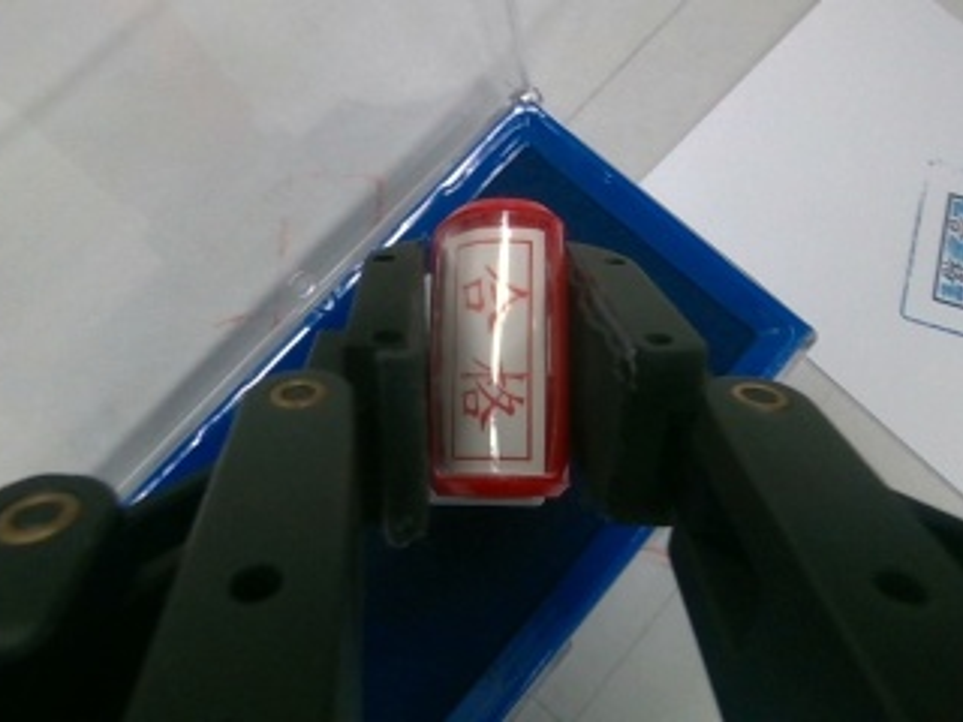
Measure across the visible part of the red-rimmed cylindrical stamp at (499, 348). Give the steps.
Actual span ≈ 4.7 cm
Edges: (499, 200), (499, 497)
Span in the image = 497 - 200 = 297 px
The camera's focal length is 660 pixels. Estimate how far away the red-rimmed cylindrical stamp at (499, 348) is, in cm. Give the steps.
Depth = focal length · actual span / span in the image = 660 · 4.7 / 297 = 10.4 cm
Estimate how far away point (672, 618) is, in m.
0.14
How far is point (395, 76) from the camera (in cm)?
16.8
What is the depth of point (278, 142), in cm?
16.3
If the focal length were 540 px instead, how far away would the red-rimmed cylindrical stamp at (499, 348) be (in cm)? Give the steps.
Depth = focal length · actual span / span in the image = 540 · 4.7 / 297 = 8.5 cm
